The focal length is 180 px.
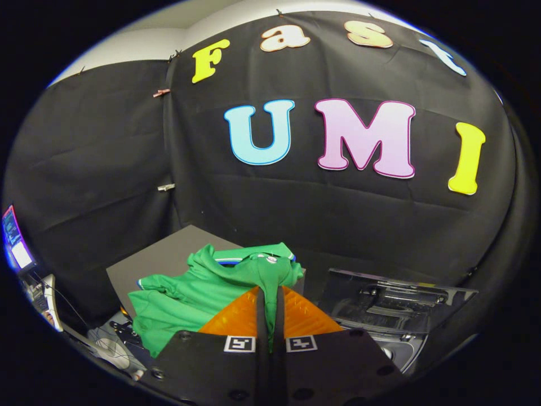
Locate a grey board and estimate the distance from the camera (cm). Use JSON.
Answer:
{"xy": [156, 259], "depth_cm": 36.6}

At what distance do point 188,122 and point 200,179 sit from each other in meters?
0.394

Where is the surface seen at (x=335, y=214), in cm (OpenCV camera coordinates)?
(25.7, 5.1, 69.8)

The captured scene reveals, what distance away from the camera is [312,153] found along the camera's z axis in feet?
2.153

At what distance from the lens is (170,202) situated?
1.110 metres

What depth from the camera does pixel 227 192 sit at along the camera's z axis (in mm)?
936

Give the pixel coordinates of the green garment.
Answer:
(200,294)

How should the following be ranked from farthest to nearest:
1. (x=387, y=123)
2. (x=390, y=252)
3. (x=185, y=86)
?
(x=185, y=86), (x=390, y=252), (x=387, y=123)

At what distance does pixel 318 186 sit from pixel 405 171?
340 mm

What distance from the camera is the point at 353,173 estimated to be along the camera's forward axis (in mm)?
606

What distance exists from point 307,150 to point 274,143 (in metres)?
0.143

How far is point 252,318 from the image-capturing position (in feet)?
0.290

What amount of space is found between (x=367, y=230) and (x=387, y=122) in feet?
1.539

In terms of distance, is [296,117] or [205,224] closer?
[296,117]

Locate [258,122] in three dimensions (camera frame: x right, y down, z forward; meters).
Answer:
(-0.049, -0.388, 0.704)

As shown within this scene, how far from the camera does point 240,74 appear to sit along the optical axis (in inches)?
25.05

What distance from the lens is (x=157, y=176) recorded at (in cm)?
99.5

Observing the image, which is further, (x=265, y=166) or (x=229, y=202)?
(x=229, y=202)

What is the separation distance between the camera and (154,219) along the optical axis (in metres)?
1.029
